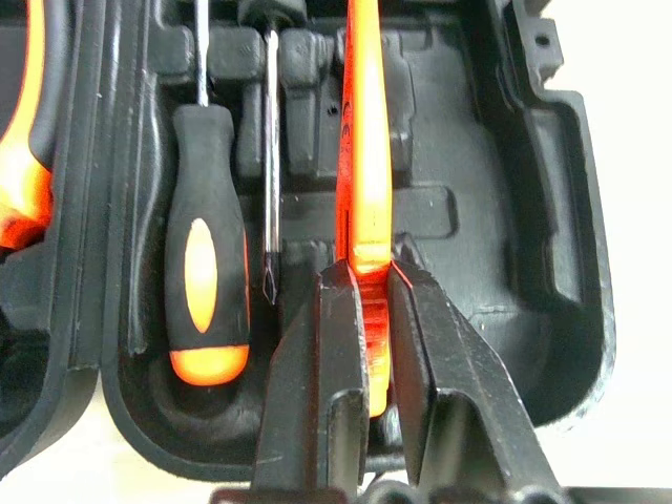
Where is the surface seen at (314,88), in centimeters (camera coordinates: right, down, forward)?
(-0.6, -5.2, 13.0)

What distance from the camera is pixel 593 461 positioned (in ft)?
0.420

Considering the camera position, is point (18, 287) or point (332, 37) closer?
point (18, 287)

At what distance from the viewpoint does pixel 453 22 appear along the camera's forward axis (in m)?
0.152

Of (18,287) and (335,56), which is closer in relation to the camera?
(18,287)

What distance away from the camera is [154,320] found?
0.112 metres

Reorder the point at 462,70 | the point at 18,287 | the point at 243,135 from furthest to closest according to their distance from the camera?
the point at 462,70 > the point at 243,135 > the point at 18,287

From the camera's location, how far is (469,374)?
0.204ft

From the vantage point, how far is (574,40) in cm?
16.6

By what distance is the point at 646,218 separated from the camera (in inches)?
5.86

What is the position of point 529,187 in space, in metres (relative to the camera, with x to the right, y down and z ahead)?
(0.063, -0.021, 0.133)

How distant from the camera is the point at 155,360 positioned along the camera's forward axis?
0.111m

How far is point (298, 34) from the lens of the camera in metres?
0.132

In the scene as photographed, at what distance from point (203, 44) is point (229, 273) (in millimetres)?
76

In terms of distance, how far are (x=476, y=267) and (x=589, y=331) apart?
0.118ft

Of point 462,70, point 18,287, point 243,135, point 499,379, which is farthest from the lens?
point 462,70

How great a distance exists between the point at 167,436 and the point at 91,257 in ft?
0.161

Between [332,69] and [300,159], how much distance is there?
0.034 m

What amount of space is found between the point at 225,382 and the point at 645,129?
17.7cm

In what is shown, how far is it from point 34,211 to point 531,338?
0.146 meters

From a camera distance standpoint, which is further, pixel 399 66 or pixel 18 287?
pixel 399 66

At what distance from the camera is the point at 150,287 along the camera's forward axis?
113 millimetres

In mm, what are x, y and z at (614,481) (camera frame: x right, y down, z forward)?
(87, 71, 127)
